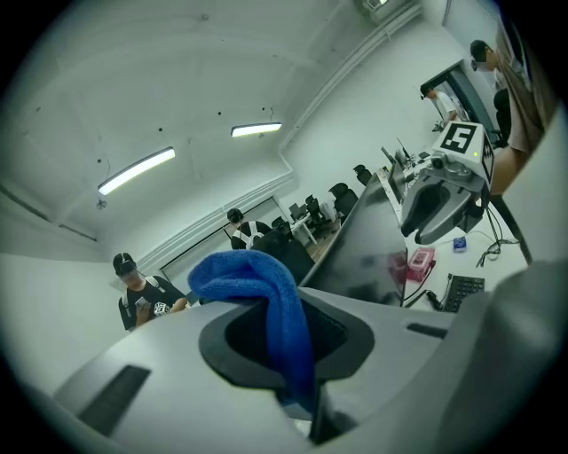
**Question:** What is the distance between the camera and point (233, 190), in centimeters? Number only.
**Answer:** 329.9

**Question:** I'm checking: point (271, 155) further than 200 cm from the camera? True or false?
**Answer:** True

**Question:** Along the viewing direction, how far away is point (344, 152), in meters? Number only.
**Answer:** 2.877

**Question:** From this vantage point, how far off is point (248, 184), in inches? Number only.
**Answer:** 138.3

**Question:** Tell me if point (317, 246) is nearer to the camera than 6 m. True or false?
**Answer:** True

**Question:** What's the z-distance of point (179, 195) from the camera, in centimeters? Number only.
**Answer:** 258.5

